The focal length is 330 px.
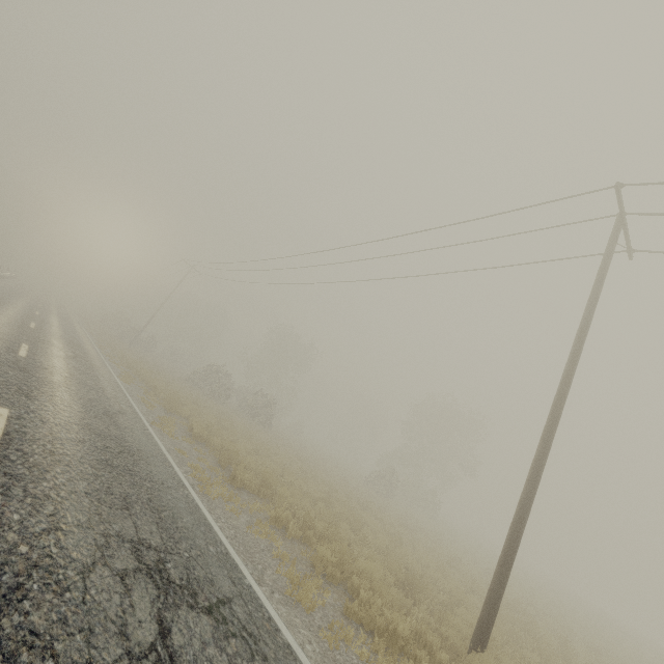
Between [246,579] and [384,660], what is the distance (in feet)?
7.80

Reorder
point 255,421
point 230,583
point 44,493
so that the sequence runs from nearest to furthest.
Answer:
point 44,493 → point 230,583 → point 255,421

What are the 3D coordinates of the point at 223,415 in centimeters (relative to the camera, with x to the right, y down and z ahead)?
(-790, 608, 2419)

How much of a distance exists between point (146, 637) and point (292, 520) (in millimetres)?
6529

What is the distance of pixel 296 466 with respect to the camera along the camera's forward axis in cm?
1822

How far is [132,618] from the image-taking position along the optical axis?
3.16 metres

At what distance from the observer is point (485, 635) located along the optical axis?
666 centimetres

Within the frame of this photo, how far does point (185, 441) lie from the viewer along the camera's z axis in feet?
38.9

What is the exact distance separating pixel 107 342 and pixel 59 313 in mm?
5002

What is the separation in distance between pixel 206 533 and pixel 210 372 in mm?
28903

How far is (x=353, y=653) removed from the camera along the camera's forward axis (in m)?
5.07

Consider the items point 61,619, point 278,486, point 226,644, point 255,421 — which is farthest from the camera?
point 255,421

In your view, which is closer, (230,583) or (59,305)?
(230,583)

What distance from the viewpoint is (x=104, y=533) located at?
163 inches

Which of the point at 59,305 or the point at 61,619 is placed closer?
the point at 61,619

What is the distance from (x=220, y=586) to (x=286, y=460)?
14514mm

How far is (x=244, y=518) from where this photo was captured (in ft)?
26.0

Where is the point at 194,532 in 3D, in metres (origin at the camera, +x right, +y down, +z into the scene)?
(-2.28, 3.34, 5.52)

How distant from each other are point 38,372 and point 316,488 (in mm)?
12449

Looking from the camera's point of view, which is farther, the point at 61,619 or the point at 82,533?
the point at 82,533

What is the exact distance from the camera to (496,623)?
9.91 metres

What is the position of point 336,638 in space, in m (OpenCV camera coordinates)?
(0.07, 4.78, 5.17)

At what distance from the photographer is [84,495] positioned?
15.4 ft
